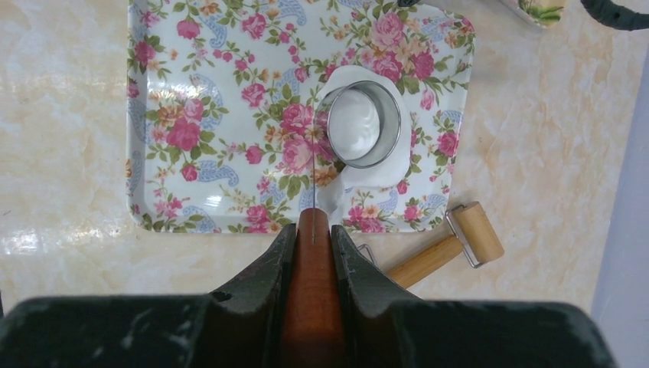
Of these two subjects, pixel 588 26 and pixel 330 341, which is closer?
pixel 330 341

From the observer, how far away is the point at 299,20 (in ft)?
0.898

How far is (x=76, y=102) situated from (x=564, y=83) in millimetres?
498

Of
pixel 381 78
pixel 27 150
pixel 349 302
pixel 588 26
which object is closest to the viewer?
pixel 349 302

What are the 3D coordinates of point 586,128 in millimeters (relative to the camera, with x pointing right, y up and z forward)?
(340, 75, 424)

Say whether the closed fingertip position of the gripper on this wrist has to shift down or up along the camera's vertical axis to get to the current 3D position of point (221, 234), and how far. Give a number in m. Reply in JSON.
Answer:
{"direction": "down", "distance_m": 0.022}

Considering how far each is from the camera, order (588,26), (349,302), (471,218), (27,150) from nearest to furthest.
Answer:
(349,302), (27,150), (471,218), (588,26)

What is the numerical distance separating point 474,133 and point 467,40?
0.097 meters

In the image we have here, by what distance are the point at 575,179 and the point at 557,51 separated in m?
0.170

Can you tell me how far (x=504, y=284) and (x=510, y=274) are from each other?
0.62 inches

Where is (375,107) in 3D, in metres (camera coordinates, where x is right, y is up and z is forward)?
(0.047, 0.073, 0.309)

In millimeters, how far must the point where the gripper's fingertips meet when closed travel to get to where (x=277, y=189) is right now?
153

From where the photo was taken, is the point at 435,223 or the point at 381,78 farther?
the point at 435,223

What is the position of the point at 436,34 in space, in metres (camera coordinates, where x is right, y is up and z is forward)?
(0.109, 0.148, 0.321)

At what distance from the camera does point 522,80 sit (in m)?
0.372

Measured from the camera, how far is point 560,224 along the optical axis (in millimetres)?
444

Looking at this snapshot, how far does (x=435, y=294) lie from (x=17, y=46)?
437 millimetres

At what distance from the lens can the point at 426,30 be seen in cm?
31.6

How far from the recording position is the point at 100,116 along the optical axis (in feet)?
0.796

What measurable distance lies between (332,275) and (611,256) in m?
0.581

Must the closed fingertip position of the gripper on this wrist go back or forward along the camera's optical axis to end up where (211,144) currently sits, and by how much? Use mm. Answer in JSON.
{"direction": "forward", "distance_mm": 121}

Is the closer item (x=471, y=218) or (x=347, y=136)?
(x=347, y=136)

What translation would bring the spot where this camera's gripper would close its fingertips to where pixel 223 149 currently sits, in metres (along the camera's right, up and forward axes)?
(-0.080, 0.051, 0.125)

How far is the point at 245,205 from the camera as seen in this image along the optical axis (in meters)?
0.290

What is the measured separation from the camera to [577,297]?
0.492 m

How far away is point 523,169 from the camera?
400 mm

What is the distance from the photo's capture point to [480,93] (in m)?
0.356
